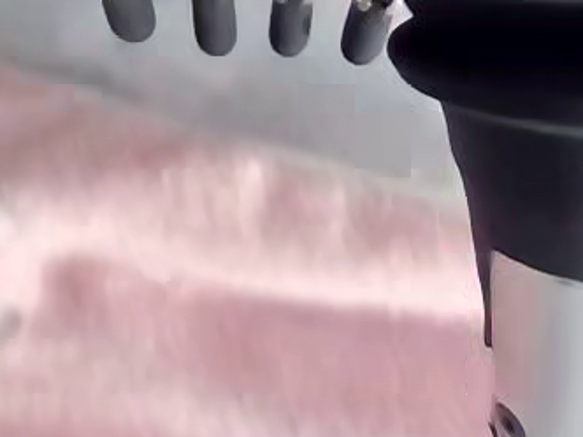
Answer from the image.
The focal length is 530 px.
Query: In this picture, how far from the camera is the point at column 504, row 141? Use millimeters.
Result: 67 millimeters
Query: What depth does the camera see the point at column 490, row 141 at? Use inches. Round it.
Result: 3 inches
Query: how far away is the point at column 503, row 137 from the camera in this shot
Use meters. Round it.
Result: 0.07 meters
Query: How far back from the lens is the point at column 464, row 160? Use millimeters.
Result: 78 millimeters
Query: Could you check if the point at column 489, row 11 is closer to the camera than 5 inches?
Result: yes
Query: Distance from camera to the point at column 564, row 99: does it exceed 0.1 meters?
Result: no
